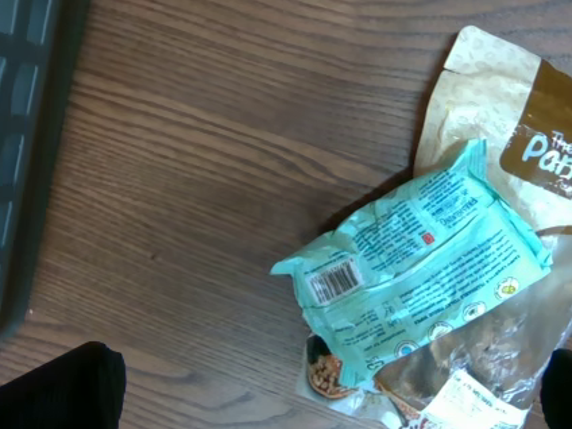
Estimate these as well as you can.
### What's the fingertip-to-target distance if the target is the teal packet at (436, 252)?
~13.1 centimeters

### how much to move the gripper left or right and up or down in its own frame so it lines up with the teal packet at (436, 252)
right 5.3 centimeters; down 3.9 centimeters

